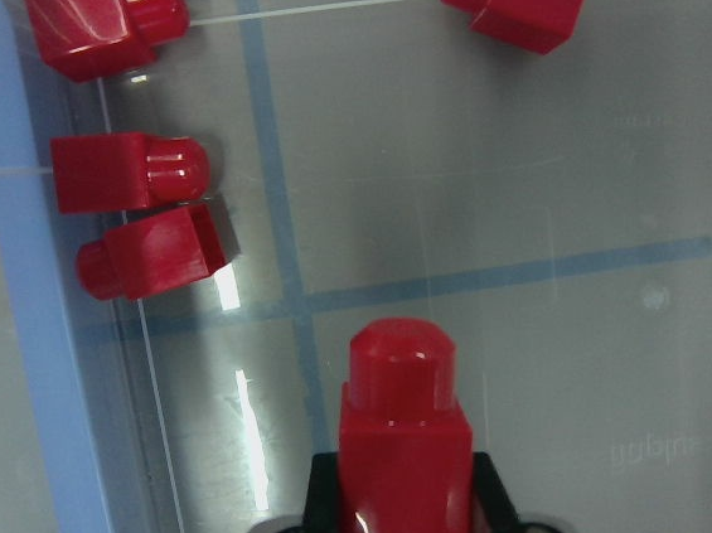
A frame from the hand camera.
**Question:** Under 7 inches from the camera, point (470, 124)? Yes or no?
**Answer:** no

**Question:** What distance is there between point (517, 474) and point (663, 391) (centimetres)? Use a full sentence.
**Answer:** The straight-line distance between point (517, 474) and point (663, 391) is 8.6 centimetres.

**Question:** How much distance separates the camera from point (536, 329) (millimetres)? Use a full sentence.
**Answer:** In this image, the depth of point (536, 329) is roughly 291 millimetres.

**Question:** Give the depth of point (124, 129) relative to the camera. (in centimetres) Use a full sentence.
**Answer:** The camera sees point (124, 129) at a depth of 27.0 centimetres.

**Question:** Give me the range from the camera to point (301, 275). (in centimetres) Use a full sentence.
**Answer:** Point (301, 275) has a depth from the camera of 28.3 centimetres.

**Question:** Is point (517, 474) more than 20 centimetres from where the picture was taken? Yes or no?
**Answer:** yes

